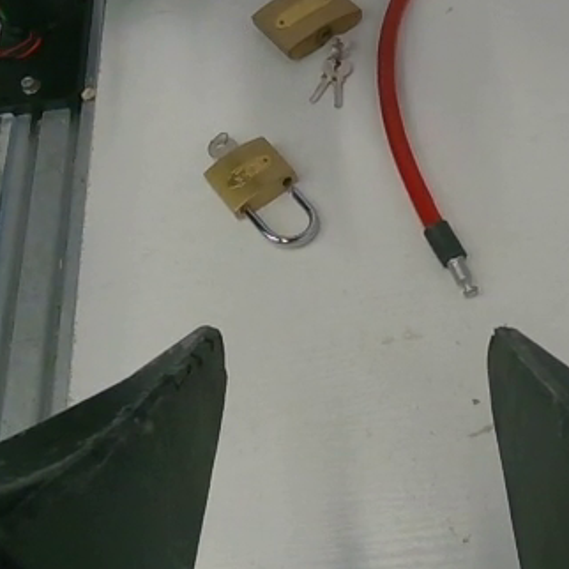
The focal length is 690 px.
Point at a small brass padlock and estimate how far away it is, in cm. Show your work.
Pixel: (250, 177)
Edge pixels: (235, 213), (289, 167)
Span in the image = √((289 − 235)² + (213 − 167)²) = 71 px
Real span ≈ 4.5 cm
Distance from the camera = focal length × real span / span in the image = 690 × 4.5 / 71 = 43.7 cm
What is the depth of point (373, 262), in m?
0.425
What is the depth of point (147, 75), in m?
0.513
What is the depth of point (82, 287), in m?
0.432
